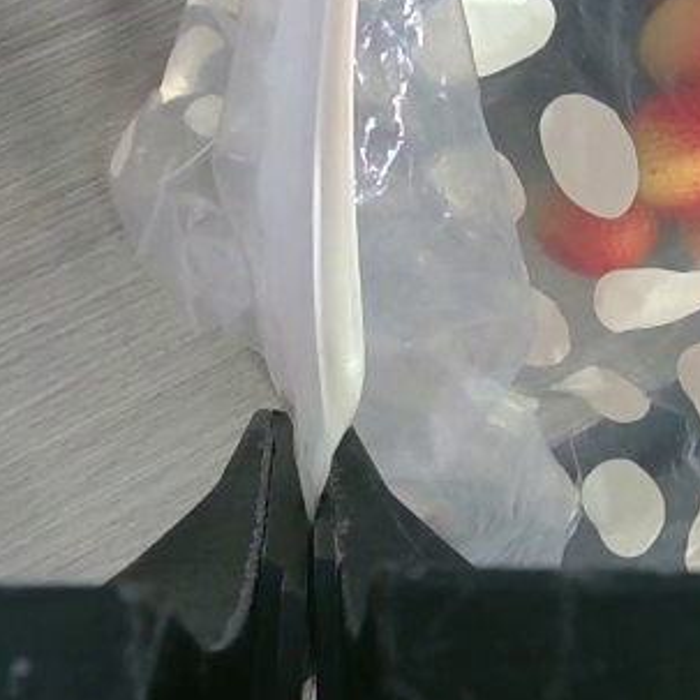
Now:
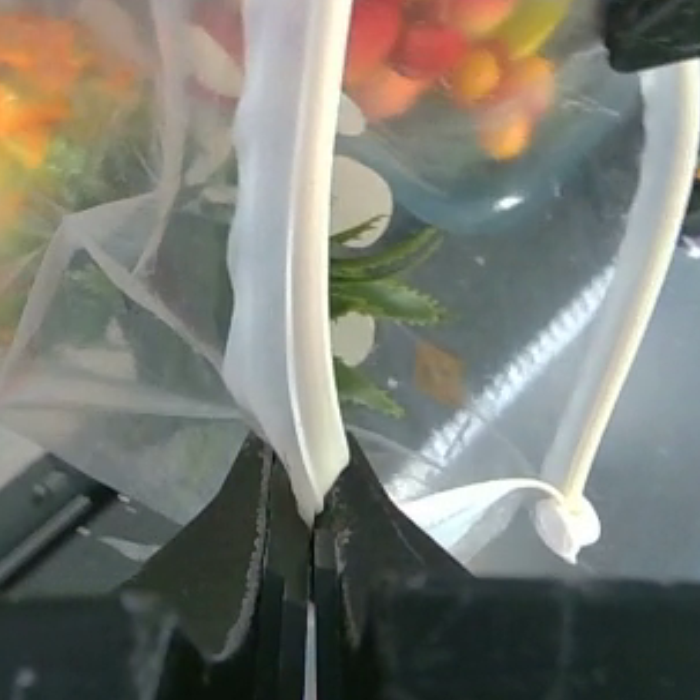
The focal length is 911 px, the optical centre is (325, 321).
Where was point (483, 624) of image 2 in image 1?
on the gripper
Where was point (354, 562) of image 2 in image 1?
on the gripper
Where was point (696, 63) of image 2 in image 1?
moved
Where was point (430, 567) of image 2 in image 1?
on the gripper
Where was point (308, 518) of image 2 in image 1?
on the gripper
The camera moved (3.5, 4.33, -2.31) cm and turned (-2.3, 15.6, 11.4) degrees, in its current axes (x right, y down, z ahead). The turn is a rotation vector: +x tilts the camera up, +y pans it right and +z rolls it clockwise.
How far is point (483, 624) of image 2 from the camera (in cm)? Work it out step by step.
Same point in image 1: it moves with the camera, so can't triangulate
Depth by eye ≈ 3.3 cm
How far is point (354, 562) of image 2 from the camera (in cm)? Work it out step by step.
Same point in image 1: it moves with the camera, so can't triangulate
Depth by eye ≈ 8.7 cm
